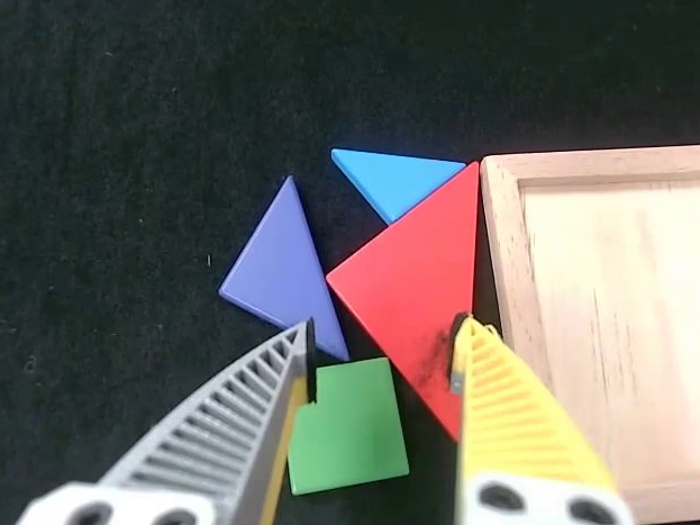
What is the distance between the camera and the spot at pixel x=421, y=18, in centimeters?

approx. 20.0cm

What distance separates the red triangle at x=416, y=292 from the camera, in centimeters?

approx. 16.6cm

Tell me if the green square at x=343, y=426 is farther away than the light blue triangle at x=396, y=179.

no

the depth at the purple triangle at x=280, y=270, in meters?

approx. 0.166m

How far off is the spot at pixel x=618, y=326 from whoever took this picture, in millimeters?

approx. 173mm

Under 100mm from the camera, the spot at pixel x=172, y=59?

no

